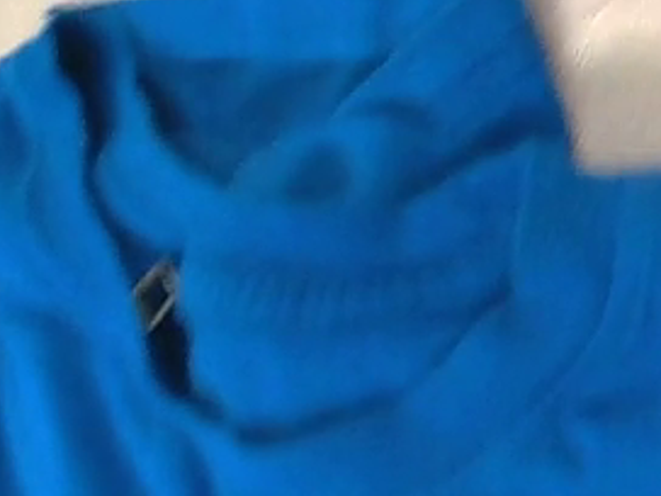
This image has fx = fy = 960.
[request] How far is point [533, 414] from where the picture was taken?
1) 3.6 centimetres
2) 1.8 centimetres
3) 7.3 centimetres
4) 14.9 centimetres
[reply] 4
[request] Which of the two, point [304, 32] or point [431, 32], is further from the camera?
1) point [304, 32]
2) point [431, 32]
[reply] 1
[request] Which one is deeper in the image, point [110, 251] or point [504, 134]?
1) point [504, 134]
2) point [110, 251]
[reply] 2
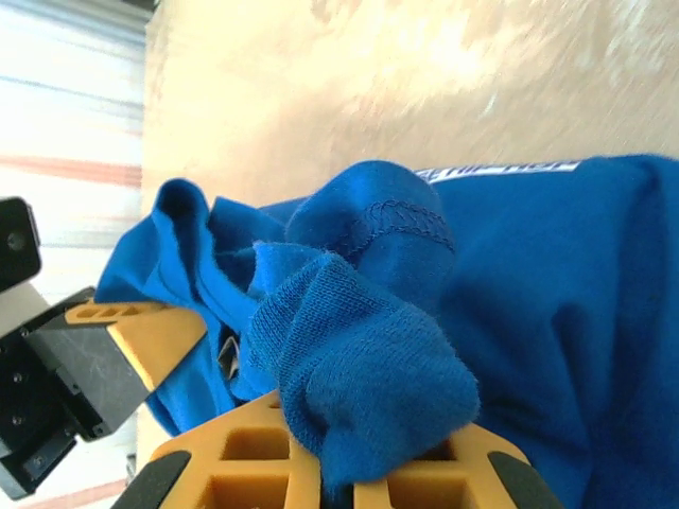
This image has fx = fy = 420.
[request] How far is point [658, 316] from where the picture was taken?
1) 18.9 centimetres
2) 11.6 centimetres
[reply] 2
[request] Which of the two, point [86, 260] or point [271, 65], is further from the camera?
1) point [86, 260]
2) point [271, 65]
[reply] 1
[request] Which one is deeper in the image, point [307, 73] or point [164, 120]?
1) point [164, 120]
2) point [307, 73]
[reply] 1
